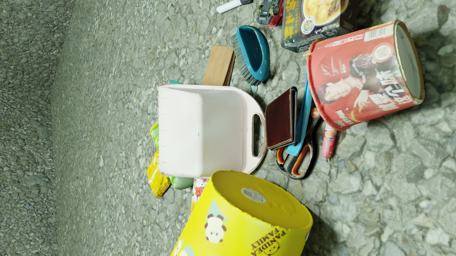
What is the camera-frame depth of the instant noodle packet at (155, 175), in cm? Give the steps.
Opposite edges: (157, 151), (158, 198)
Physical span parallel to the image plane ≈ 14.4 cm
Span in the image = √((158 − 157)² + (198 − 151)²) = 47 px
Focal length ≈ 330 px
Distance = focal length × physical span ÷ span in the image = 330 × 14.4 ÷ 47 = 101.1 cm
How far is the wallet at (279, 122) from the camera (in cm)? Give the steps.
Opposite edges: (295, 86), (268, 148)
Physical span parallel to the image plane ≈ 12.3 cm
Span in the image = √((295 − 268)² + (148 − 86)²) = 68 px
Distance = focal length × physical span ÷ span in the image = 330 × 12.3 ÷ 68 = 59.7 cm
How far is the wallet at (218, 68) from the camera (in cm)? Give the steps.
Opposite edges: (223, 46), (215, 85)
Physical span parallel to the image plane ≈ 10.0 cm
Span in the image = √((223 − 215)² + (85 − 46)²) = 40 px
Distance = focal length × physical span ÷ span in the image = 330 × 10.0 ÷ 40 = 82.5 cm
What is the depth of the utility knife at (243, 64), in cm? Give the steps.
Opposite edges: (231, 37), (257, 91)
Physical span parallel to the image plane ≈ 13.6 cm
Span in the image = √((257 − 231)² + (91 − 37)²) = 60 px
Distance = focal length × physical span ÷ span in the image = 330 × 13.6 ÷ 60 = 74.8 cm
